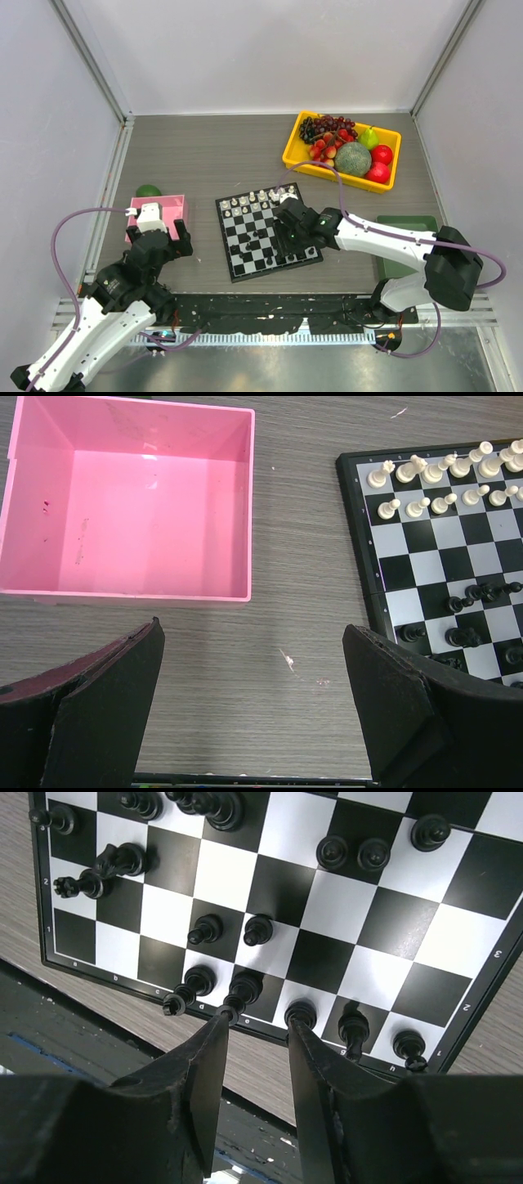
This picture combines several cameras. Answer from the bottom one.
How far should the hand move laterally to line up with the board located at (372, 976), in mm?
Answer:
Right 63 millimetres
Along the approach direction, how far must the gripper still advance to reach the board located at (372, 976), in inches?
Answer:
1.4 inches
